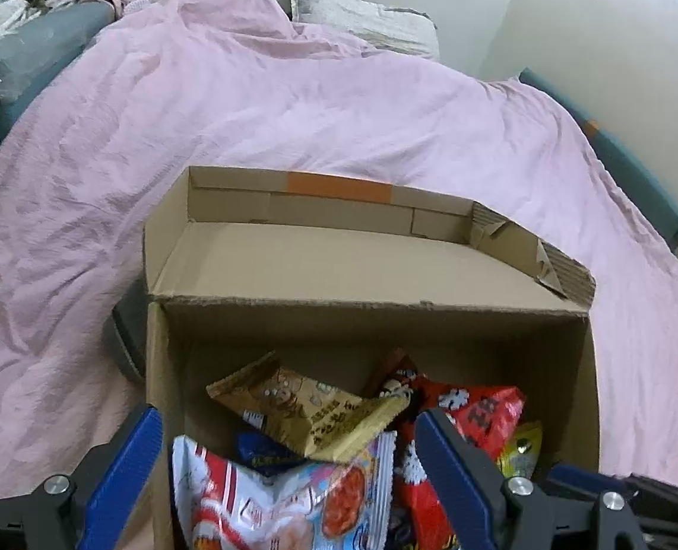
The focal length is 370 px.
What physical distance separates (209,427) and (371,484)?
0.375 ft

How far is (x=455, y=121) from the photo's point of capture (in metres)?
0.748

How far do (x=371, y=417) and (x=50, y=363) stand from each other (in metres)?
0.241

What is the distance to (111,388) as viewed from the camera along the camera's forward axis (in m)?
0.220

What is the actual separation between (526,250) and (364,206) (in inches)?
6.08

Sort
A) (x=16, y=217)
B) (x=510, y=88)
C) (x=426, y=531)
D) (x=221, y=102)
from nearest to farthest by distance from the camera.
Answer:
(x=426, y=531) → (x=16, y=217) → (x=221, y=102) → (x=510, y=88)

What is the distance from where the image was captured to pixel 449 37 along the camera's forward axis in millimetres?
1352

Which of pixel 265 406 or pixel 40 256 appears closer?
pixel 265 406

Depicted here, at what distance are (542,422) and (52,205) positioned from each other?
466 mm

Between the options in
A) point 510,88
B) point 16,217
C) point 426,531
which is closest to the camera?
point 426,531

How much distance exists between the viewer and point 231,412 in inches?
8.55

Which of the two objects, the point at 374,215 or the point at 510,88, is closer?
the point at 374,215

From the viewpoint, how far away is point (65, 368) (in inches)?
8.44

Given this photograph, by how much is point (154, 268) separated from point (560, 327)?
27.3 centimetres

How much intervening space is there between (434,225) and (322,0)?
48.40 inches

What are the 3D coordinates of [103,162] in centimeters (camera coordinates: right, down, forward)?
(-23.9, -12.6, 31.2)

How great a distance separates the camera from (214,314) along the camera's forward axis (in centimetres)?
15.9

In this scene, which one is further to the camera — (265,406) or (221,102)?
(221,102)

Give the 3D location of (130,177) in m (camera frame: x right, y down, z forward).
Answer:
(-0.215, -0.109, 0.333)

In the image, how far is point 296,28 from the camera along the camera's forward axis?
79.7 cm

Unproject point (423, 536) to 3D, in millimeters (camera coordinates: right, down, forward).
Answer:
(50, 135, 154)

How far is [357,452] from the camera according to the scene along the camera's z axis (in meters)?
0.155

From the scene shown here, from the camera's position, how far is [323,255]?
0.231 m
